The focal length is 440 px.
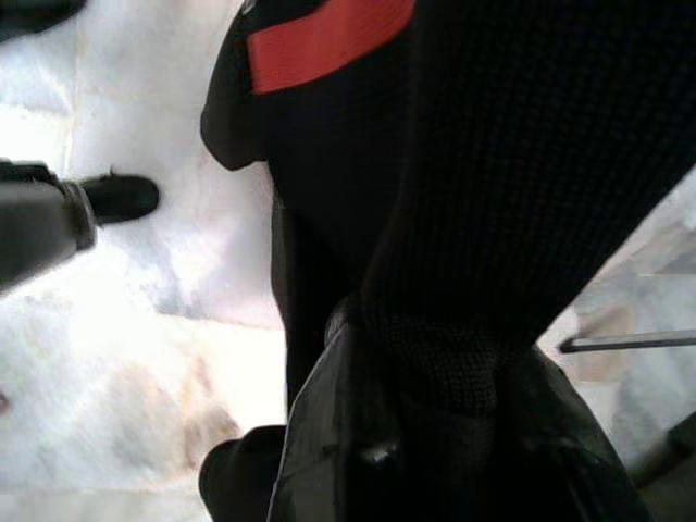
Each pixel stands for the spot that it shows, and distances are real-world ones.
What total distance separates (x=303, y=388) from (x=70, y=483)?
2.831 feet

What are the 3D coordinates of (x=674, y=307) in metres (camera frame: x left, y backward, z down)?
(-0.722, -0.968, 0.114)

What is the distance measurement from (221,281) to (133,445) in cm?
31.3

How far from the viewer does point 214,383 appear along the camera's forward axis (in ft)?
2.410

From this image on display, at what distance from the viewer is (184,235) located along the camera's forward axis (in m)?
0.658

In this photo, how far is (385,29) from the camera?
88 mm

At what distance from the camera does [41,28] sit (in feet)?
1.841

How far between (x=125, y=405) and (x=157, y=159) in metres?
0.393

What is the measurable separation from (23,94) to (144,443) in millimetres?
550

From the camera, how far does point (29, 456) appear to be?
0.678 m

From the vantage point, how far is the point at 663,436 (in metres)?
0.888

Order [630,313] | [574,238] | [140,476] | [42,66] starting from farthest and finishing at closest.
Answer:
[630,313] > [140,476] > [42,66] > [574,238]

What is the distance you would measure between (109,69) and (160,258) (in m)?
0.270

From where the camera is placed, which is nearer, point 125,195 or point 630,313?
point 125,195

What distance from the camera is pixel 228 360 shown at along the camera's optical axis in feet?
2.406

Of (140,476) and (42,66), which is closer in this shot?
(42,66)

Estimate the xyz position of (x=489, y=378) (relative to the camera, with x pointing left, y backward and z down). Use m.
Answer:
(-0.020, -0.061, 0.017)

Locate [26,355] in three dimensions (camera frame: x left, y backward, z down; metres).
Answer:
(0.472, -0.640, 0.146)

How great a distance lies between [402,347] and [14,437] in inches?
32.86

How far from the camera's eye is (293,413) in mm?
65

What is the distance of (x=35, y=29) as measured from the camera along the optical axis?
559mm

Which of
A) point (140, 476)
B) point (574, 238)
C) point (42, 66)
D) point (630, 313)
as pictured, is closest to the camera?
point (574, 238)

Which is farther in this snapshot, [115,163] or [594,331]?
[594,331]
